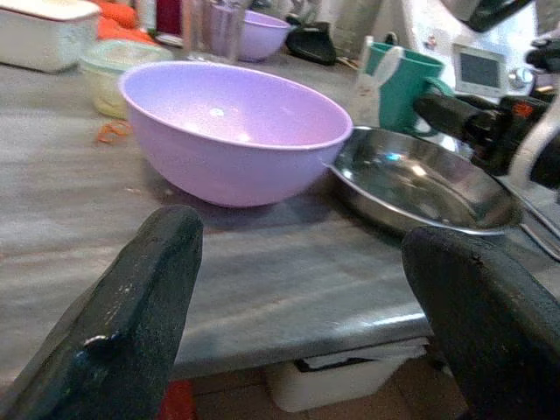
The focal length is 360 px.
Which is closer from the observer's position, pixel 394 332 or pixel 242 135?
pixel 394 332

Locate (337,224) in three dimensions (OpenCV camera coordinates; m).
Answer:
(0.037, 0.009, 0.245)

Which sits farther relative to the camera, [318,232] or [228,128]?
[228,128]

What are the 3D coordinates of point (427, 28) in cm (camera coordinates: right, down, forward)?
(23.3, -29.6, 57.5)

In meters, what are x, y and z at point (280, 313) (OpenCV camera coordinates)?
(-0.002, 0.050, 0.175)

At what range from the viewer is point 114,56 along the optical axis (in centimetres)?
30.9

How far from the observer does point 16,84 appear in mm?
320

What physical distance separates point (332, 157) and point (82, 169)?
16.4 cm

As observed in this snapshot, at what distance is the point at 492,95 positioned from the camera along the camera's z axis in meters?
0.612

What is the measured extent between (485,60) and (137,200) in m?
0.637

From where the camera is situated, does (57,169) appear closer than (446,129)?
Yes

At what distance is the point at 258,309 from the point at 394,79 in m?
0.262

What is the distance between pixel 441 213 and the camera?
28.4 centimetres

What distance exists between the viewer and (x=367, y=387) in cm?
89.8

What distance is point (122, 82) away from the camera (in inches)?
7.98

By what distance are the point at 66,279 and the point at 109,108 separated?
7.41 inches

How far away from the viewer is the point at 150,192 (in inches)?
9.07

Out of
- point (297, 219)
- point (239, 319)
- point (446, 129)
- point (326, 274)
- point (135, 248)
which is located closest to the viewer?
point (135, 248)

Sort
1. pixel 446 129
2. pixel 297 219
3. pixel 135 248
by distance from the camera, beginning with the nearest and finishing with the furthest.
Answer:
1. pixel 135 248
2. pixel 297 219
3. pixel 446 129

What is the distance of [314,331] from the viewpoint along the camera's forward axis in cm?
17.2

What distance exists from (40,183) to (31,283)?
3.24 inches

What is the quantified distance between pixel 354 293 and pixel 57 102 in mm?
296

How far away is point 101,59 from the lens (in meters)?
0.291
